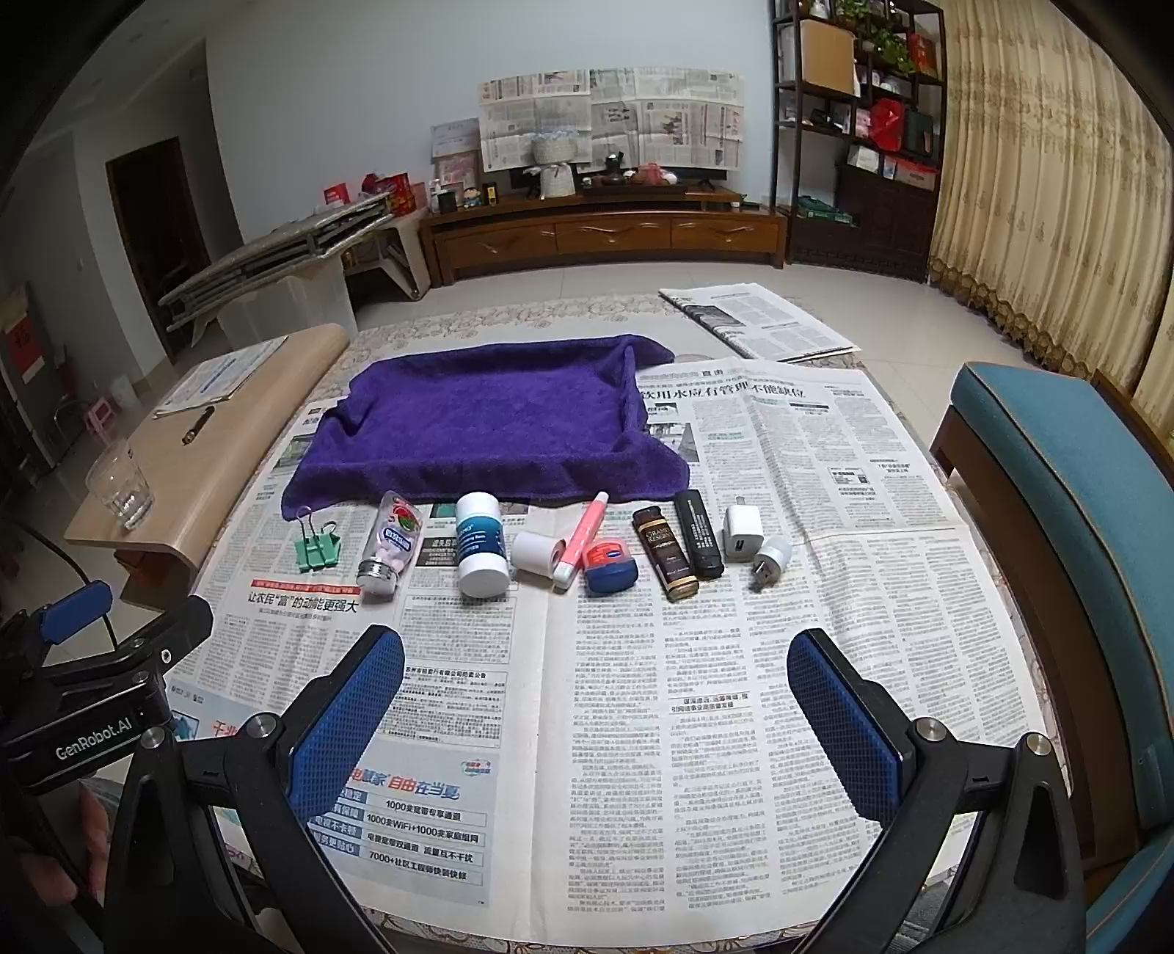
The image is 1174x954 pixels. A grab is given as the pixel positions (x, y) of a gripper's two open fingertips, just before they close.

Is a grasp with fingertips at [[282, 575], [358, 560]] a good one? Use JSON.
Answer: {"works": false, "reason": "slips"}

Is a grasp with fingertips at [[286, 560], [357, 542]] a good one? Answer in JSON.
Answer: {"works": true}

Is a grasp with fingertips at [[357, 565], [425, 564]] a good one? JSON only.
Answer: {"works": true}

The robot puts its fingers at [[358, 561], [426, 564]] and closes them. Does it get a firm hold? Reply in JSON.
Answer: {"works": true}

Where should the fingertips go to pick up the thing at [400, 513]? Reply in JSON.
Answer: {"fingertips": [[351, 583], [412, 596]]}

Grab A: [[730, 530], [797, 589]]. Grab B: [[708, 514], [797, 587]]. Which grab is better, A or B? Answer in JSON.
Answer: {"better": "B", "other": "finger_hits_object"}

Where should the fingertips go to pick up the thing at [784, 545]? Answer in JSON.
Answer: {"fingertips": [[711, 514], [798, 584]]}

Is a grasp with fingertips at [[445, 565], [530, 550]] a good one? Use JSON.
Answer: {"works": false, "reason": "blocked"}

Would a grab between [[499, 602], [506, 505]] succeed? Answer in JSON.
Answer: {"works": true}

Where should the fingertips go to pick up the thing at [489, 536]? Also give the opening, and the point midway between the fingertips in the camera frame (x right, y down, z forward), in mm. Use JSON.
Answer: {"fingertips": [[448, 573], [519, 522]], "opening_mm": 67, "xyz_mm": [-82, 34, 328]}

